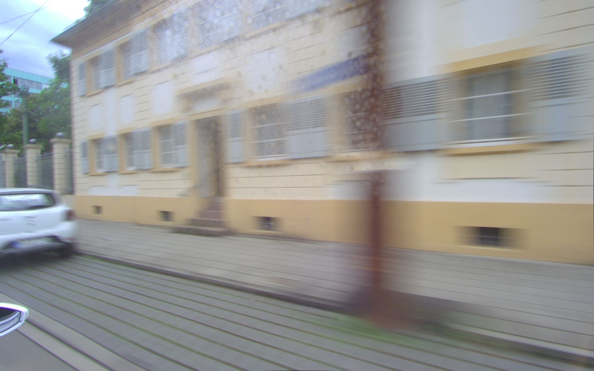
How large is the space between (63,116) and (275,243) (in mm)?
35375

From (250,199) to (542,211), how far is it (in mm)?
6043

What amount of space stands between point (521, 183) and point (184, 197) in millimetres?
8462

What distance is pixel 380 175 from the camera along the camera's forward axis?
295cm

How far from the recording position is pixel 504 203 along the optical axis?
517cm

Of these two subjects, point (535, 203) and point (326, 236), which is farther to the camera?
point (326, 236)

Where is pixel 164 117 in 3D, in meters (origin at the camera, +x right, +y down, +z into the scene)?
(-4.28, -2.28, 9.78)

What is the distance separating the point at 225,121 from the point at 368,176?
616cm

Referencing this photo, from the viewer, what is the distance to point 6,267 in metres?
6.03

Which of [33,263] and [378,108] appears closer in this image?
[378,108]

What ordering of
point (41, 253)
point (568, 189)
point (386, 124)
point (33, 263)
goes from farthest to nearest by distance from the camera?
point (41, 253) > point (33, 263) > point (568, 189) > point (386, 124)

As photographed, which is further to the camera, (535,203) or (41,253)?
(41,253)

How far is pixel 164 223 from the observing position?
9.92 metres

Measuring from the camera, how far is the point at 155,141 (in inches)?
400

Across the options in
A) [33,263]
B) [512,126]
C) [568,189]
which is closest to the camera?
[568,189]

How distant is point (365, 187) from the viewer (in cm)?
302

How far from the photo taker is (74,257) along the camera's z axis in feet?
22.0

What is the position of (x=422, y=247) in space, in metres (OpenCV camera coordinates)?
(2.42, 1.05, 5.87)

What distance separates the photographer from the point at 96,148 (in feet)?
42.5

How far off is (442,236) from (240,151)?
5137 mm

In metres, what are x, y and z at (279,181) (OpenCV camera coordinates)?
(-0.44, -0.22, 7.50)

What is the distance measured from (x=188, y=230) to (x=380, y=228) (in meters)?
6.69

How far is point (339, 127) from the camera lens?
22.5 ft
